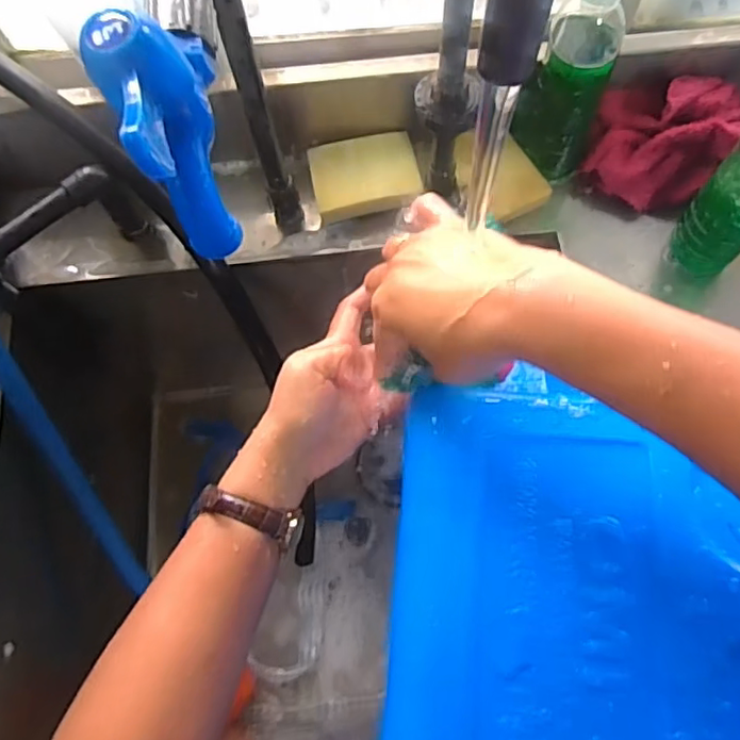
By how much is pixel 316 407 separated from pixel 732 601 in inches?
9.86

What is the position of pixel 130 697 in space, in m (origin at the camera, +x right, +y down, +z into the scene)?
(-0.118, 0.161, 0.337)

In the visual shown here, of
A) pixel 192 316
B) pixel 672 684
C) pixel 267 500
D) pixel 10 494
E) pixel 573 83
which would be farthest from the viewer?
pixel 192 316

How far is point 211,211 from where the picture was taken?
0.803 feet

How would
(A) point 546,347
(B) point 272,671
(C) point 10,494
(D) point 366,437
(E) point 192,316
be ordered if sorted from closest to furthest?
1. (A) point 546,347
2. (D) point 366,437
3. (C) point 10,494
4. (B) point 272,671
5. (E) point 192,316

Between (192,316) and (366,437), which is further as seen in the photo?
(192,316)

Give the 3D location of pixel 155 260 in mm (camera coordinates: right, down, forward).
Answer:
(-215, -111, 657)

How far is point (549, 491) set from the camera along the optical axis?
1.191 ft

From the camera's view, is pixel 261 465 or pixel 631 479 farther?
pixel 261 465

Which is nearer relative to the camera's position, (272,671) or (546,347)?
(546,347)

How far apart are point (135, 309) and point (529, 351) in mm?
712

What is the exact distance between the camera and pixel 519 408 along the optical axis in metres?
0.387

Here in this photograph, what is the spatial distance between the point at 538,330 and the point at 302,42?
53.3cm

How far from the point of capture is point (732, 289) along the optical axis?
58.8cm

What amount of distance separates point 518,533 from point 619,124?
43.9 cm

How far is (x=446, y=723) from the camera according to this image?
0.337 metres

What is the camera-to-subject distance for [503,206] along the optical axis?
23.64 inches

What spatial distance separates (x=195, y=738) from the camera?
0.349 metres

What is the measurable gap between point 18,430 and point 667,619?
54.4 cm

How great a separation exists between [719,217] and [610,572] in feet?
1.098

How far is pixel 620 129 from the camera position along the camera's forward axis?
59.5 cm

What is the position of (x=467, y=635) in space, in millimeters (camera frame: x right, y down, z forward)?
(52, 139, 346)

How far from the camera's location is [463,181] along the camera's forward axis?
601 mm
